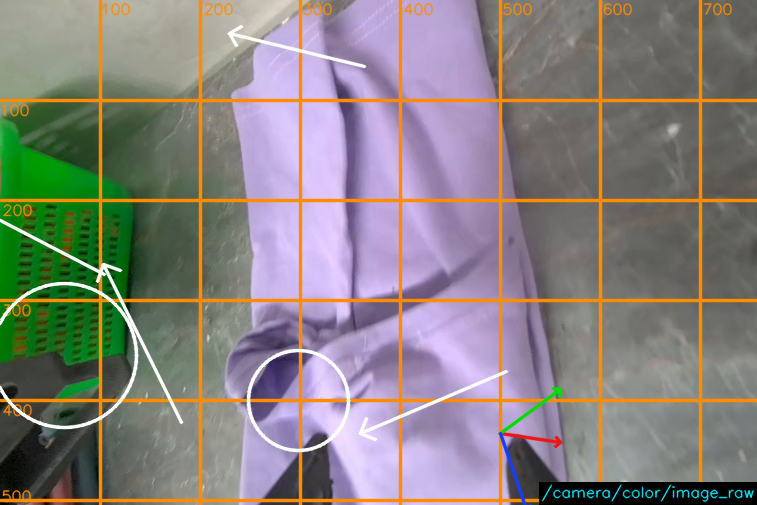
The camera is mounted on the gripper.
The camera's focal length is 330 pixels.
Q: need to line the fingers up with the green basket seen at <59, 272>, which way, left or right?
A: left
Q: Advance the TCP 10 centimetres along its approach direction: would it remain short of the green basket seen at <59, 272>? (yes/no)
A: yes
